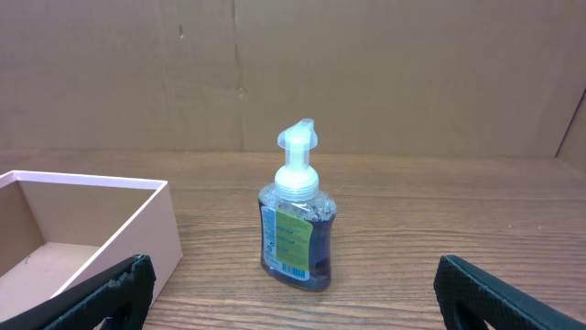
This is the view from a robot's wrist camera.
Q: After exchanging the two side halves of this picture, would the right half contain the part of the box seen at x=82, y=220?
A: yes
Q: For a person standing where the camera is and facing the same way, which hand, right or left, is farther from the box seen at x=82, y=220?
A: right
